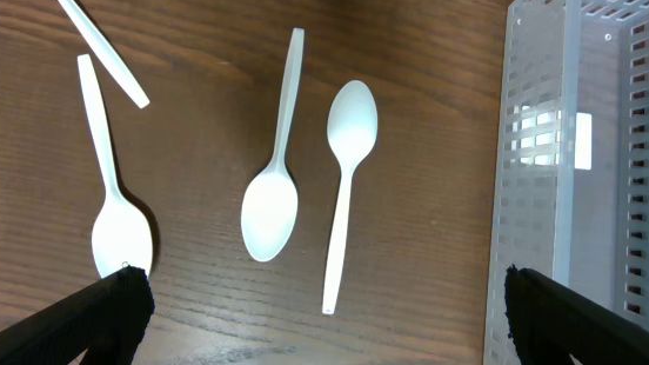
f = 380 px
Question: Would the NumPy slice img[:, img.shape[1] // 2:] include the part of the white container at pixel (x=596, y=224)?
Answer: yes

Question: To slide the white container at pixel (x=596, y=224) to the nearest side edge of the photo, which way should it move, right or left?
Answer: right

